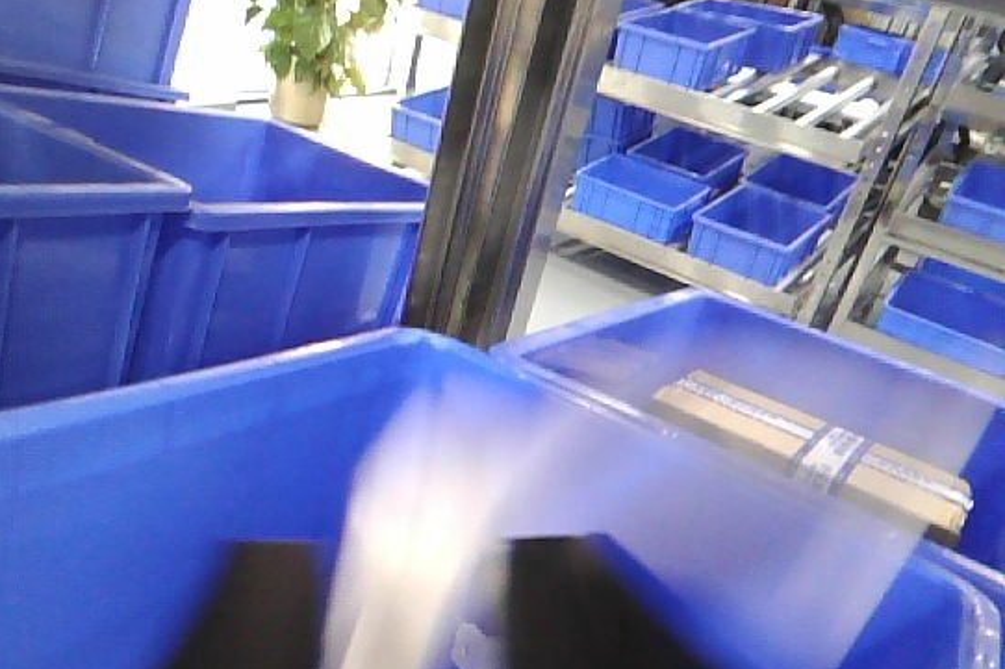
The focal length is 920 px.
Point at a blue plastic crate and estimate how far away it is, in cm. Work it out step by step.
Location: (623, 191)
Edge pixels: (627, 228), (651, 165)
Size in pixels = sqrt((651 - 627)^2 + (228 - 165)^2) = 67 px
Physical size ≈ 18.6 cm
Distance = focal length * physical size / size in pixels = 920 * 18.6 / 67 = 255.4 cm
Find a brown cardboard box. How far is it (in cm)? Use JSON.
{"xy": [903, 488], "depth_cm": 72.1}
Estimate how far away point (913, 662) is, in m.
0.390
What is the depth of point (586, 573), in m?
0.103
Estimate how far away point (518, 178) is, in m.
0.710
